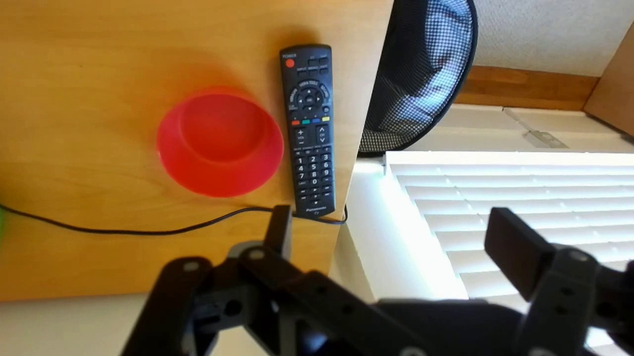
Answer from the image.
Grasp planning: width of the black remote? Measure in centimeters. 4.8
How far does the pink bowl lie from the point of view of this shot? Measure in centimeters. 40.0
